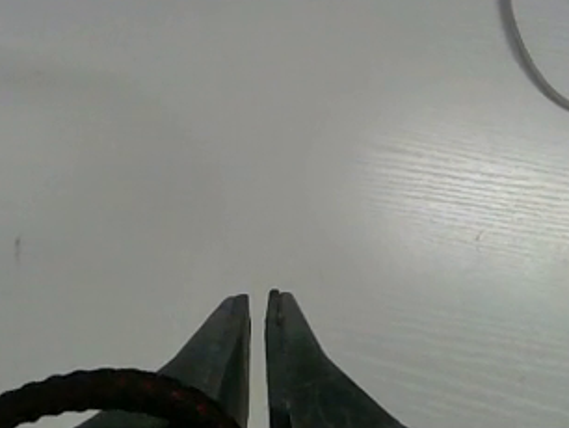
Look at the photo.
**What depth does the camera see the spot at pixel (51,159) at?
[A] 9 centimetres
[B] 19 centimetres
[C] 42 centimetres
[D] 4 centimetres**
[C] 42 centimetres

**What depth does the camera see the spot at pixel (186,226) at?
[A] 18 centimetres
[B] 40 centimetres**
[B] 40 centimetres

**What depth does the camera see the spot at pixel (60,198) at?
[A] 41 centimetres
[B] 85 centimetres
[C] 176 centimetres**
[A] 41 centimetres

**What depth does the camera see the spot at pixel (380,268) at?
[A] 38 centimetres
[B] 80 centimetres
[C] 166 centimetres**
[A] 38 centimetres

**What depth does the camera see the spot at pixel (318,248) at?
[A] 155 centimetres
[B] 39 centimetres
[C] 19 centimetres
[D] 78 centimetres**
[B] 39 centimetres

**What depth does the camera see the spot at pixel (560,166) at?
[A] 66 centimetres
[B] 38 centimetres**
[B] 38 centimetres

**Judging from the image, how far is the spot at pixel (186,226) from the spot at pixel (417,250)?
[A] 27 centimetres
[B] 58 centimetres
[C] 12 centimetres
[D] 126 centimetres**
[C] 12 centimetres

